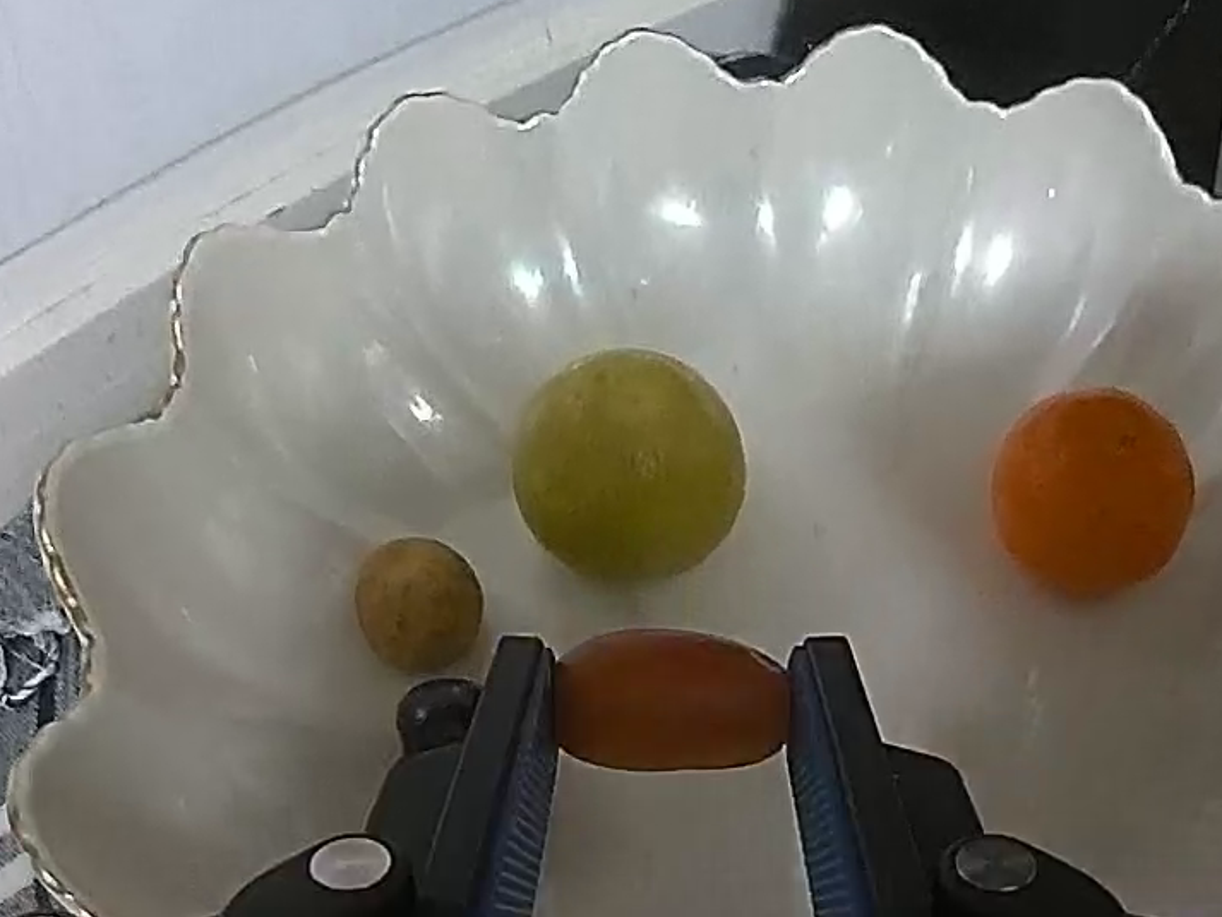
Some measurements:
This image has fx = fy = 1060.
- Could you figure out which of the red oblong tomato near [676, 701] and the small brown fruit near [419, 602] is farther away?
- The small brown fruit
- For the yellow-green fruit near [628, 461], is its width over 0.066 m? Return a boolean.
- False
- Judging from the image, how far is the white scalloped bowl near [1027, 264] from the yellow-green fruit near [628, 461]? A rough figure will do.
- About 0.12 m
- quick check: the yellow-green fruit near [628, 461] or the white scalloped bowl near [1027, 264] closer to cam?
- The yellow-green fruit
